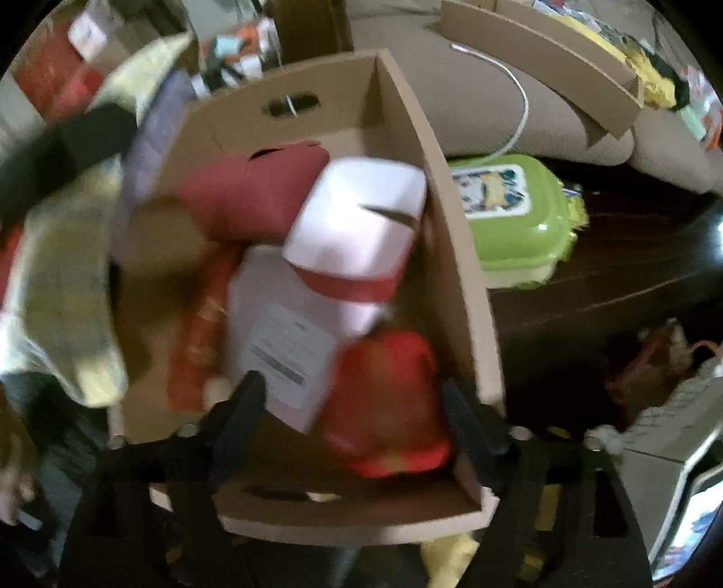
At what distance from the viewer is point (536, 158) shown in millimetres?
379

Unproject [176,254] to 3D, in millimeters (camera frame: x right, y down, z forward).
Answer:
(-171, -43, 224)

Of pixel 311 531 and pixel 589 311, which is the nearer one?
pixel 311 531

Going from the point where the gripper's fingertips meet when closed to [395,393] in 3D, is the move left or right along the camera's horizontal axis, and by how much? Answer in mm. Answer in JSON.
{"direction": "right", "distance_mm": 20}

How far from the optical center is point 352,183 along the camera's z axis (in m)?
0.18

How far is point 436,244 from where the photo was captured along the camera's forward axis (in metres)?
0.16

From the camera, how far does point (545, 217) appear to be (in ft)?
1.03

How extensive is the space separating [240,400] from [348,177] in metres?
0.15

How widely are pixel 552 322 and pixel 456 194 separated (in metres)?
0.64

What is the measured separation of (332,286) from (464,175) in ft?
1.15

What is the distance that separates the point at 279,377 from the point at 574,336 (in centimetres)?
73.4

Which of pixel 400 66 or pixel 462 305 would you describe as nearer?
pixel 462 305

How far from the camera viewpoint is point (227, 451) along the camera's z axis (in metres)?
0.07

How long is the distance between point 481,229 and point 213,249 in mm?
344

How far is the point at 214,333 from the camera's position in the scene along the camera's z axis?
0.19 meters

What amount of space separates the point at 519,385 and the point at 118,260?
74.5 cm

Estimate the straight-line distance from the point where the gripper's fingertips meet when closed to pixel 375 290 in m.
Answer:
0.06

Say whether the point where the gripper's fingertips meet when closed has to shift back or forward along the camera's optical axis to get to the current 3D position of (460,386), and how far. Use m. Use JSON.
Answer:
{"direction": "back", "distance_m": 0.032}

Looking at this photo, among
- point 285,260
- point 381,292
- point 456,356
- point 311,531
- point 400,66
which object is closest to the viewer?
point 311,531

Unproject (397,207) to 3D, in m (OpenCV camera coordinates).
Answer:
(0.033, -0.071, 0.205)

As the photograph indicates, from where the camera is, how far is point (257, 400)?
9.9cm

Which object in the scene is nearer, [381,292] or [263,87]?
[381,292]

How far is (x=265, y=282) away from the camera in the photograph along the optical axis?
8.46 inches

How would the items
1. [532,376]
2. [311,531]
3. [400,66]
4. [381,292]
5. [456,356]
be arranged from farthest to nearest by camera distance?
[532,376], [400,66], [381,292], [456,356], [311,531]

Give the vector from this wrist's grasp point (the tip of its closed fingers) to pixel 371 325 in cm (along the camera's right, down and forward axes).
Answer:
(1.1, -1.8, 7.4)

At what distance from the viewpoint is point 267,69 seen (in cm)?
32.9

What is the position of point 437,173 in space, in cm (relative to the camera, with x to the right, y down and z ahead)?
(4.8, -7.4, 14.5)
